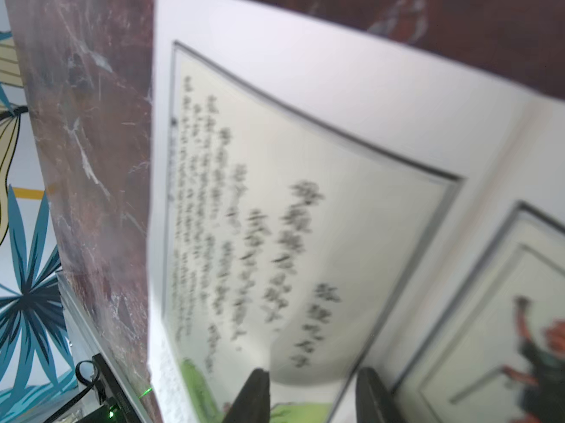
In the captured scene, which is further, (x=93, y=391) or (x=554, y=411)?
(x=93, y=391)

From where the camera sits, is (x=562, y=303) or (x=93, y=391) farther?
(x=93, y=391)

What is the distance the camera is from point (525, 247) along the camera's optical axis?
0.196ft

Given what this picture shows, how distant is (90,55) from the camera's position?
232 mm

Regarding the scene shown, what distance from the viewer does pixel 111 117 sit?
0.228m

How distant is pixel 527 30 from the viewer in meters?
0.056

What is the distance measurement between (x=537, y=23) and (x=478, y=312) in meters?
0.061

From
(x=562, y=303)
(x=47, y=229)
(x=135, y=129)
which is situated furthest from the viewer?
(x=47, y=229)

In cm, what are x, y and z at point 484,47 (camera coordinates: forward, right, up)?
(6.1, 4.6, 3.4)

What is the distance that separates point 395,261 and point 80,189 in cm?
35.5

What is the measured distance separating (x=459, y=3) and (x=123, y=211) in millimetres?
261

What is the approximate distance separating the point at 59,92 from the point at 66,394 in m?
0.664

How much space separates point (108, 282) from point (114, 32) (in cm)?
23.9

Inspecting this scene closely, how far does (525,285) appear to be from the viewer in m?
0.061

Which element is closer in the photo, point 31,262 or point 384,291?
point 384,291

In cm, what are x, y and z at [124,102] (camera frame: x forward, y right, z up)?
(20.7, -10.4, 6.7)

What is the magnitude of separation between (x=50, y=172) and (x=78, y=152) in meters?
0.158

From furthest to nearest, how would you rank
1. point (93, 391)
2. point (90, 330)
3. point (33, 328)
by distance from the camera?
point (33, 328), point (90, 330), point (93, 391)

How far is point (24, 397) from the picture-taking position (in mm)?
623

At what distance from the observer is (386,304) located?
0.283 feet

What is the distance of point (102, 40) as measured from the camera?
0.690 feet

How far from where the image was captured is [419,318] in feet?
0.261

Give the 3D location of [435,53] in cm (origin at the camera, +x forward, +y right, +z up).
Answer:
(6.8, 3.8, 3.6)
